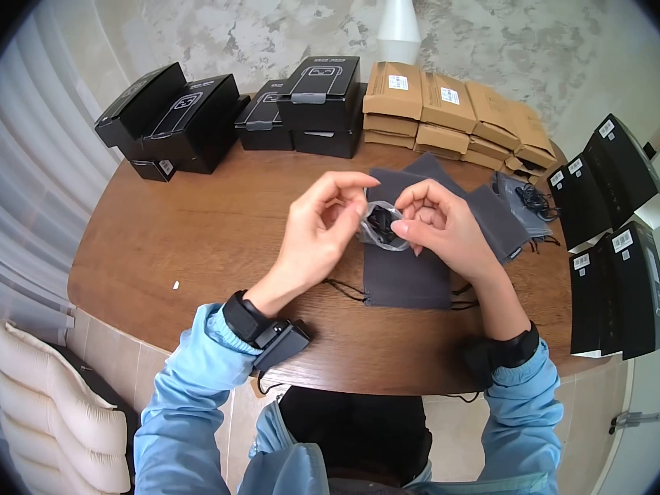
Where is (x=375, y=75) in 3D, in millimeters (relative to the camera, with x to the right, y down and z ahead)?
(73, -289, 348)

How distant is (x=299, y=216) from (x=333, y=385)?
0.195 metres

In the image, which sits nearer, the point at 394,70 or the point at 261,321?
the point at 261,321

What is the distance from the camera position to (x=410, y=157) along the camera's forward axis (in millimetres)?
411

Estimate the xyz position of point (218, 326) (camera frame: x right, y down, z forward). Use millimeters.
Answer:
(-111, 77, 225)

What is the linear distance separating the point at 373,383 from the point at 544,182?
548 mm

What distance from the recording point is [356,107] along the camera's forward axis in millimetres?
370

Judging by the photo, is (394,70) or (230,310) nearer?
(230,310)

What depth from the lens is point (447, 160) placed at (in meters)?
0.402

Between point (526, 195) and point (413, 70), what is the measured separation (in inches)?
11.81

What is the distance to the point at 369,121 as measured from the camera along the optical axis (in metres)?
0.367

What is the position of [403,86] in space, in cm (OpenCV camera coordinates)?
(11.3, -25.3, 32.5)

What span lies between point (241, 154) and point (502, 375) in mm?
527

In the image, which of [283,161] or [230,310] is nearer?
[230,310]

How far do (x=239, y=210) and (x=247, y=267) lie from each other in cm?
9.8

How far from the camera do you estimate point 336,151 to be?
0.405 m

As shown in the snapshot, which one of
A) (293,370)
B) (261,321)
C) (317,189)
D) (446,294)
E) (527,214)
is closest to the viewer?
(317,189)

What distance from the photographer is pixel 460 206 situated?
0.706 feet

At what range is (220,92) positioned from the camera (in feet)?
1.145

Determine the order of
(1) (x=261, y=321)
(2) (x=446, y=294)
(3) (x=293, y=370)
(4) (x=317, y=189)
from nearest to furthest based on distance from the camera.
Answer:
(4) (x=317, y=189)
(1) (x=261, y=321)
(3) (x=293, y=370)
(2) (x=446, y=294)

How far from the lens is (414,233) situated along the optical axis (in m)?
0.220

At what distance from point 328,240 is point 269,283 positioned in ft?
0.221

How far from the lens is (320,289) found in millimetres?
315
